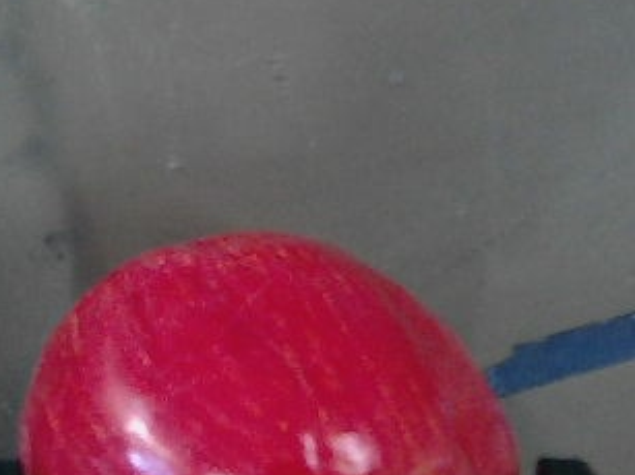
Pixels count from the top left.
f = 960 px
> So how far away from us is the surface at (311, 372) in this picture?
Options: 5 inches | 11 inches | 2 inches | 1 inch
5 inches
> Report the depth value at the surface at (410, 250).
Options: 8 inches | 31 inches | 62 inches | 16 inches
8 inches
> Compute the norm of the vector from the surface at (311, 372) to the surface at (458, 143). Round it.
3 inches
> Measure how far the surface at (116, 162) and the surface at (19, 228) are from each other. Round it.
1 inch
